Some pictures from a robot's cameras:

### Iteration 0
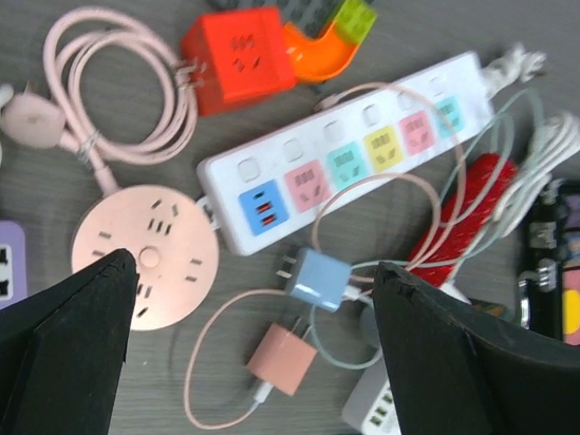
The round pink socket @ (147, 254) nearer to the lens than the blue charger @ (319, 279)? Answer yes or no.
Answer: yes

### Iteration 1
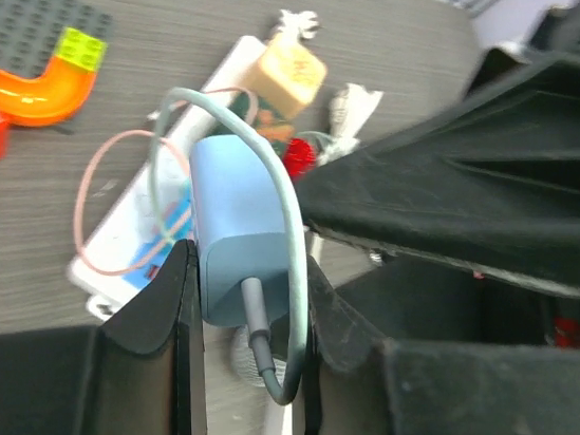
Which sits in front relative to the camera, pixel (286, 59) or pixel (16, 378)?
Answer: pixel (16, 378)
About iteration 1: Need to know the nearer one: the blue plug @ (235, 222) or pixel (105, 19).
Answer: the blue plug @ (235, 222)
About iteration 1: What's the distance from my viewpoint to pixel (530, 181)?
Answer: 3.9 inches

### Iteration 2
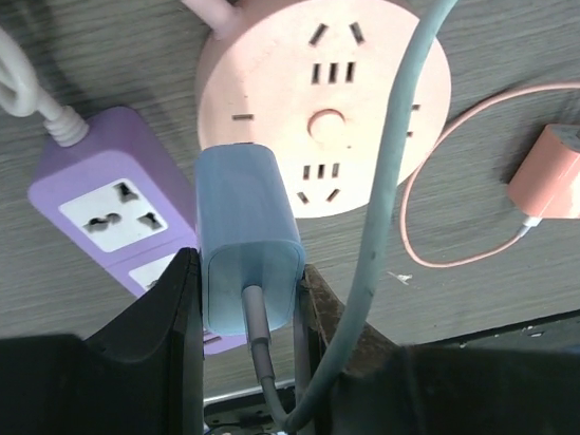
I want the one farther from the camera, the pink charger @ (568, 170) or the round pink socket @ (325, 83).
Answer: the pink charger
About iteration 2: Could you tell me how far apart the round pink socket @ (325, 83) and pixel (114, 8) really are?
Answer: 3.2 inches

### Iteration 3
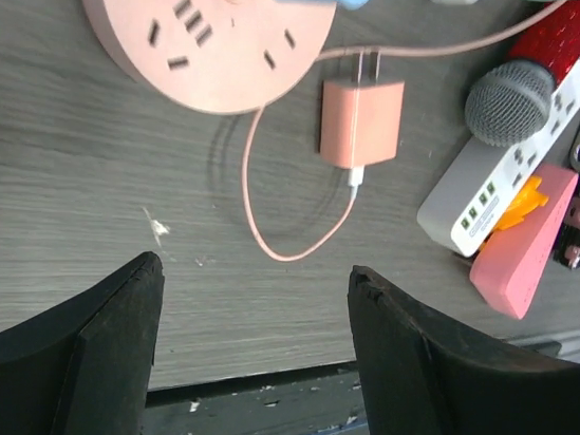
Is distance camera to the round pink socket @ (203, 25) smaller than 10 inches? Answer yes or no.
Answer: yes
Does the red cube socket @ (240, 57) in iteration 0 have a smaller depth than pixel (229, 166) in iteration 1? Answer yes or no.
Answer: no
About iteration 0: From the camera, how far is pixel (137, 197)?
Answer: 12.1 inches
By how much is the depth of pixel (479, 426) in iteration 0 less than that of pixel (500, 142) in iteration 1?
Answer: 1.0 inches
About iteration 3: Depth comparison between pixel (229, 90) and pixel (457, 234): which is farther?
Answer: pixel (457, 234)
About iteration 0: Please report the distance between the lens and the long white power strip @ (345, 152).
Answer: 15.1 inches
